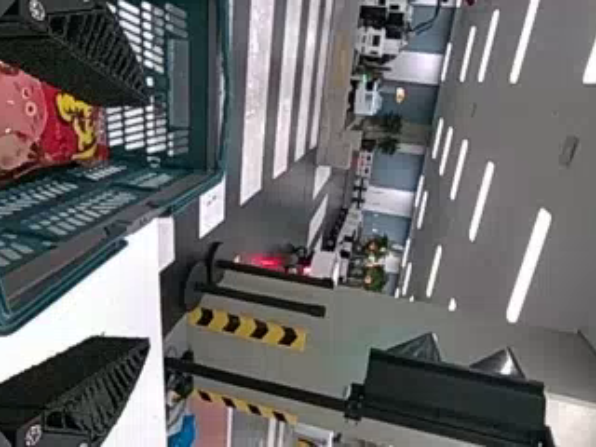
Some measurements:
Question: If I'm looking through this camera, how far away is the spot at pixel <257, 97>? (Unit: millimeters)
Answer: Approximately 3293 mm

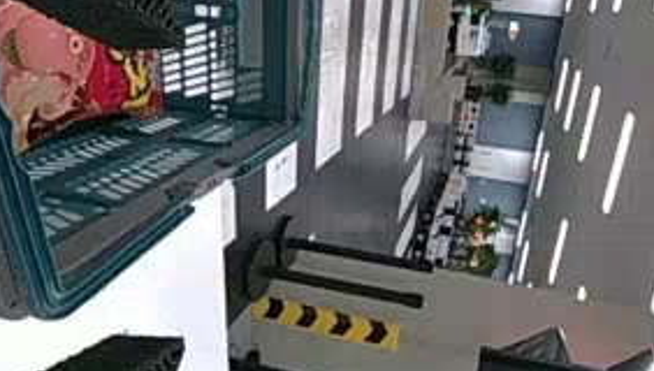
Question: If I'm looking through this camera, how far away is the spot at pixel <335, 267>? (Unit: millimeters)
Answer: Approximately 3196 mm

